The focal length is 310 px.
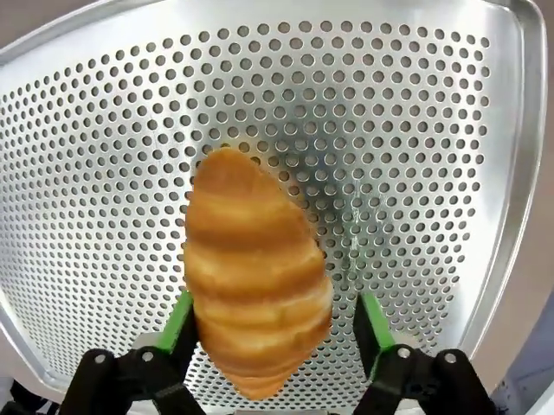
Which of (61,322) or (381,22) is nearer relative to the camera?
(381,22)

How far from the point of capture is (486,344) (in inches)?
7.03

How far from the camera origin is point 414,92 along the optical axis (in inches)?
4.54

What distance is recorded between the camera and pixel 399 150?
127 millimetres

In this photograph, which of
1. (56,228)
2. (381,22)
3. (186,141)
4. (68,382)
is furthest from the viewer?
(68,382)

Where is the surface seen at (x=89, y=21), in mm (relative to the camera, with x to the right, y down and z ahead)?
(-86, -88, 106)

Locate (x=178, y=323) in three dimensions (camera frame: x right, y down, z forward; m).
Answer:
(-0.037, 0.041, 0.108)

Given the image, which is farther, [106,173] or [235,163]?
[106,173]

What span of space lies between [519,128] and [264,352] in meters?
0.154

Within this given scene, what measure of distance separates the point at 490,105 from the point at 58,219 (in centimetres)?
23.6

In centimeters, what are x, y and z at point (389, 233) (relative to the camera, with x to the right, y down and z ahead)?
(5.4, 1.0, 14.4)

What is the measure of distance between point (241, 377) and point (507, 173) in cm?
15.9

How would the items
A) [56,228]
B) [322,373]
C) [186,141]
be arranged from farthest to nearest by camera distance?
[322,373], [56,228], [186,141]

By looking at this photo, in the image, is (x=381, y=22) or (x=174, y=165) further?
(x=174, y=165)

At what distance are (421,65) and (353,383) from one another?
0.205m

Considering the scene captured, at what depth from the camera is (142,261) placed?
0.161m

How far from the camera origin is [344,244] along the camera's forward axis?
14.9 cm

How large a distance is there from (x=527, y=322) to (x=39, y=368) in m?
0.455

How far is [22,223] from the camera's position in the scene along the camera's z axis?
15.8cm

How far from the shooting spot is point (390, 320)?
168mm

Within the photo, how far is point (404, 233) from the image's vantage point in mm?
143

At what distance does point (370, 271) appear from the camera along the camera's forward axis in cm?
15.4

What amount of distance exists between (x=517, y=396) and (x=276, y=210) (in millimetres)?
692
